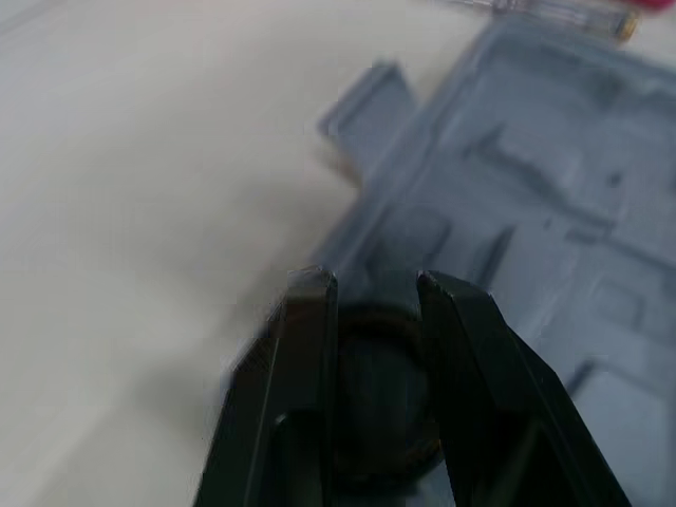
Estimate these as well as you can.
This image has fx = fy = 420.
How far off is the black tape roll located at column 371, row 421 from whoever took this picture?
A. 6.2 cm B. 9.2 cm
B
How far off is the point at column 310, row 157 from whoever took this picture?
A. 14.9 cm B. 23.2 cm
A
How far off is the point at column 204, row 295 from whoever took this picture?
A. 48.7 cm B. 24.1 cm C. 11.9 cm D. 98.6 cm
C
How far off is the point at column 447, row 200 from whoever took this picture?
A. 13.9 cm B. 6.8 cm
A
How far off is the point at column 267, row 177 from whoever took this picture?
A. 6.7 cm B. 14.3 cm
B
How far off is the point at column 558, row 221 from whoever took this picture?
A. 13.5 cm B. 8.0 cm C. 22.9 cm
A
